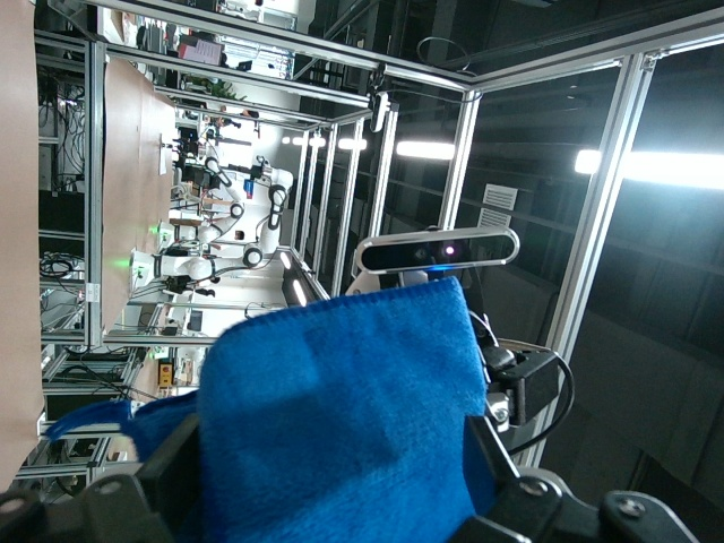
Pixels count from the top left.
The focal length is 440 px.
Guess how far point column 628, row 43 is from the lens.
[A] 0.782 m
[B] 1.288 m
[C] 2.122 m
[A] 0.782 m

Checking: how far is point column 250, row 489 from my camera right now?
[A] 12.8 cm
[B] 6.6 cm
[A] 12.8 cm

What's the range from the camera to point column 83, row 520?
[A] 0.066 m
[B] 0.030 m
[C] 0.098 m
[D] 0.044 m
[C] 0.098 m

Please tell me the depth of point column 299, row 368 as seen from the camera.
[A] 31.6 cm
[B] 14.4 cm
[B] 14.4 cm

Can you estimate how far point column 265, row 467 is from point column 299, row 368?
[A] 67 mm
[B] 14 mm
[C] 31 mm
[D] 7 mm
[C] 31 mm

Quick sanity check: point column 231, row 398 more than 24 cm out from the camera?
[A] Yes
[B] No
[B] No

